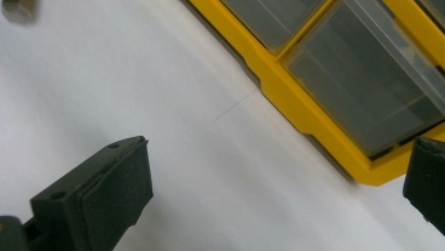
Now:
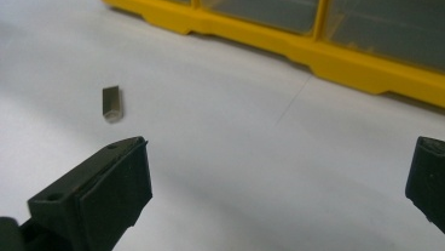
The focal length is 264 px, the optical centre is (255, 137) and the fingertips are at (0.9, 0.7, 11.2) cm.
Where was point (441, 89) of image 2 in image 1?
[348, 152]
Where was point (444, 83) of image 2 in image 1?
[351, 148]
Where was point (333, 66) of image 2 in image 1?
[280, 91]
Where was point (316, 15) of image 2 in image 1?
[288, 42]
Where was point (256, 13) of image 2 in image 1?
[236, 3]
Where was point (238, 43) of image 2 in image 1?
[202, 17]
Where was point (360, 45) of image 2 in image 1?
[307, 85]
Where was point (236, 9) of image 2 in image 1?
out of view
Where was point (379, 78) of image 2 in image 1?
[310, 120]
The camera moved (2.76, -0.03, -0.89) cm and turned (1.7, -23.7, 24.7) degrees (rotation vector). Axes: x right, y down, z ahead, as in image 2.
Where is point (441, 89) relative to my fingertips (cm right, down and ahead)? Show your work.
Same point in image 1: (348, 152)
Lens distortion: small
Corrected for the turn = (348, 152) rotated by (-1.7, 23.7, -24.7) degrees = (497, 85)
Disparity in x = 497 − 441 = 56 px
Pixels from centre = 497 − 255 = 242 px
Depth = (focal length × move right − pixels from centre × move ahead) / disparity = (264 × 2.76 − 242 × (-0.89)) / 56 = (728.64 − (-215.38)) / 56 = 944.02 / 56 = 16.9 cm
Right of the camera ≈ 12.1 cm
Down from the camera ≈ -3.2 cm
Offset = (right, down, depth) − fingertips = (12.1, -3.2, 16.9) − (0.9, 0.7, 11.2) = (11.2, -3.9, 5.7) cm
Between the fingers? no
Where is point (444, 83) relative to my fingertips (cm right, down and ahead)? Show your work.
Same point in image 1: (351, 148)
Lens distortion: small
Corrected for the turn = (351, 148) rotated by (-1.7, 23.7, -24.7) degrees = (499, 79)
Disparity in x = 499 − 444 = 55 px
Pixels from centre = 499 − 255 = 244 px
Depth = (focal length × move right − pixels from centre × move ahead) / disparity = (264 × 2.76 − 244 × (-0.89)) / 55 = (728.64 − (-217.16)) / 55 = 945.8 / 55 = 17.2 cm
Right of the camera = (x − centre x) × depth / focal length = (444 − 255) × 17.2 / 264 = 12.3 cm
Down from the camera = (y − centre y) × depth / focal length = (83 − 137) × 17.2 / 264 = -3.5 cm
Offset = (right, down, depth) − fingertips = (12.3, -3.5, 17.2) − (0.9, 0.7, 11.2) = (11.4, -4.2, 6.0) cm
Between the fingers? no
